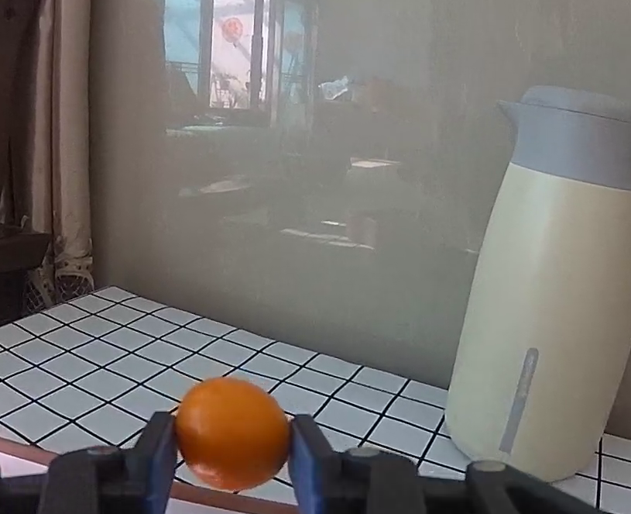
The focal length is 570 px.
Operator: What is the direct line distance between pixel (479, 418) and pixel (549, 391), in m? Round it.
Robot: 0.06 meters
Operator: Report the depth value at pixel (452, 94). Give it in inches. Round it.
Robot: 19 inches
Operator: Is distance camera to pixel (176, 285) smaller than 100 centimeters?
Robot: yes
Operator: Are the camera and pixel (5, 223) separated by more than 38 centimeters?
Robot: yes
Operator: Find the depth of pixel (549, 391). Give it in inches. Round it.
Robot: 14 inches
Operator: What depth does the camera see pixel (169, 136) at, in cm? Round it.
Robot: 63 centimeters
